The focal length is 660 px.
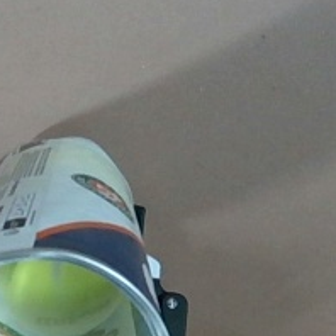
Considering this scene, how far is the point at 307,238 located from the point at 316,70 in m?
0.094

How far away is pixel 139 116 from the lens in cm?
35.8

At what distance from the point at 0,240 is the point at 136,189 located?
197 millimetres

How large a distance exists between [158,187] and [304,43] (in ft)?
0.357

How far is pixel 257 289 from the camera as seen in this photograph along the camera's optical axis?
386 millimetres

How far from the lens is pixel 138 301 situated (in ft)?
0.528

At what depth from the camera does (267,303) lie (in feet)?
1.276

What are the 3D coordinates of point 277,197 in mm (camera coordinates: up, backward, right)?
(-17, -375, 60)

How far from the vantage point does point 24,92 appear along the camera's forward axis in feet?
1.144

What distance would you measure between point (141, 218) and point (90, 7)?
0.116 m

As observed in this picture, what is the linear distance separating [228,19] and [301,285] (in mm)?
157

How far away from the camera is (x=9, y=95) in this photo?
0.348 meters

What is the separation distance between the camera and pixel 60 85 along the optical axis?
350 millimetres

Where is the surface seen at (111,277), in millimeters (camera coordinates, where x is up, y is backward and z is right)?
(-27, -161, -14)

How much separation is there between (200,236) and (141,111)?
0.079 metres

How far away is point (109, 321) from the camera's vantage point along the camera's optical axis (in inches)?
8.86

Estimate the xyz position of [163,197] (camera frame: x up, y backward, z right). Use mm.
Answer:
(-17, -369, -3)

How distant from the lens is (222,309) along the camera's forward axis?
38.7 centimetres
